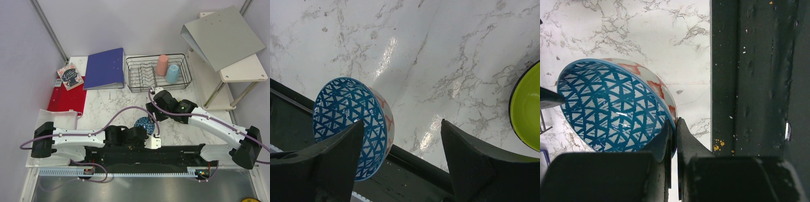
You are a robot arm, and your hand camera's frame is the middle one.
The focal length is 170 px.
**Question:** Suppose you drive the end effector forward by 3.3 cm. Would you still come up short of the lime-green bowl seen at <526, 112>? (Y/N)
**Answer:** Y

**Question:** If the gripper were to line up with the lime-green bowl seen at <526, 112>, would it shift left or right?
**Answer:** Right!

